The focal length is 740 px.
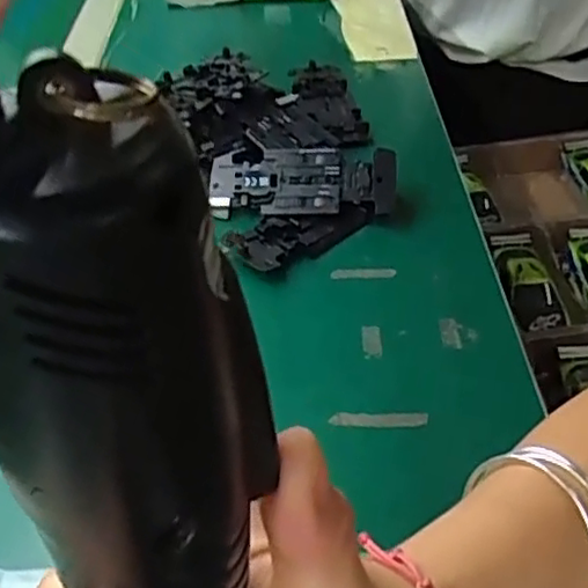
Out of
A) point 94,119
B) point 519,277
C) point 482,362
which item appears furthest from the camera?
point 519,277

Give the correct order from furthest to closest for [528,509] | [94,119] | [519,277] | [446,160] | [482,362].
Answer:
[519,277]
[446,160]
[482,362]
[528,509]
[94,119]

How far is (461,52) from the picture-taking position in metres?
0.862

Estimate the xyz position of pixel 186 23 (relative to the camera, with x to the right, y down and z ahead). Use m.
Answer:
(-0.116, -0.294, 0.797)

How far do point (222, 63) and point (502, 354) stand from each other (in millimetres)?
392

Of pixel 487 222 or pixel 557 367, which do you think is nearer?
pixel 557 367

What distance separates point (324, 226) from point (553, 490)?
261 millimetres

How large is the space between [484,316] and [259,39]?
503 millimetres

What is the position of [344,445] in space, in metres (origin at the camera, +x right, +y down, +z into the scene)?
(0.025, 0.076, 0.371)

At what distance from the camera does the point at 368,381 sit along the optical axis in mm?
390

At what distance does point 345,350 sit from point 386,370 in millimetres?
25

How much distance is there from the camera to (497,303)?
43.3 centimetres

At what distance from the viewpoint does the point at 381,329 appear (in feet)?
1.368

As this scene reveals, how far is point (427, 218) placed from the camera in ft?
1.608

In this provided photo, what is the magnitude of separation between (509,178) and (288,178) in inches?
16.80

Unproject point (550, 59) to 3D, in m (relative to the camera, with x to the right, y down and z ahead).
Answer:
(0.296, -0.271, 0.839)

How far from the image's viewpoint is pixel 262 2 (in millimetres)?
799

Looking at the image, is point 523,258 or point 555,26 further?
point 555,26

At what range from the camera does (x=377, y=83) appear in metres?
0.650

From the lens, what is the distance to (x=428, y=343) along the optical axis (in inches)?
16.08

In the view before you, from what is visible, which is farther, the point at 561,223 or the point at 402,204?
the point at 561,223

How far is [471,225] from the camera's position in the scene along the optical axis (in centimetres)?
48.7

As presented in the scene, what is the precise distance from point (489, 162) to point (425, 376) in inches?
20.35
